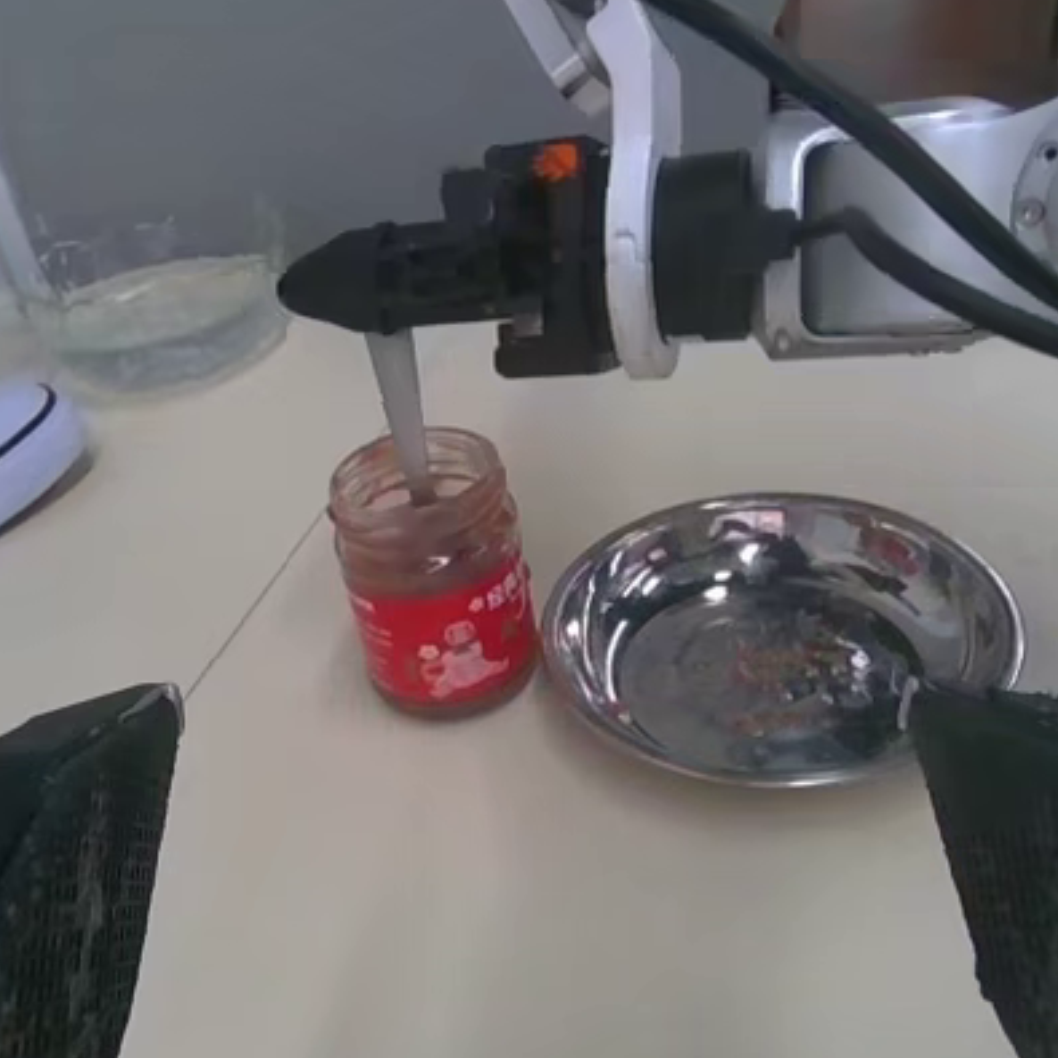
The jam jar near (435,571) is approximately 2.2 in in width.
The distance from the camera to the spoon near (403,419) is 12.7 in.
Measured end to end, the jam jar near (435,571) is approximately 3.2 in.
The camera is separated from the jam jar near (435,571) by 12.9 in.
